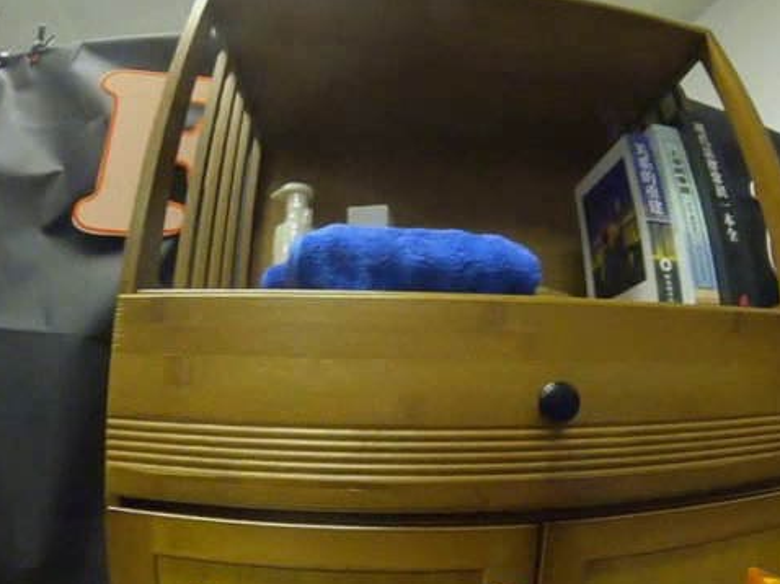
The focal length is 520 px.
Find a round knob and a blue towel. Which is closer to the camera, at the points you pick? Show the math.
Round knob: pixel (560, 397), depth ~ 27.4 cm
Blue towel: pixel (341, 258), depth ~ 34.6 cm
Depths: 27.4 < 34.6
Closer to the camera: round knob
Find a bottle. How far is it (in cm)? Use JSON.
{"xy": [291, 193], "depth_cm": 55.7}
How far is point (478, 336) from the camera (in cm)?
29.1
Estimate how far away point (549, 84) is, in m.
0.543
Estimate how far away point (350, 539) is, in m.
0.282
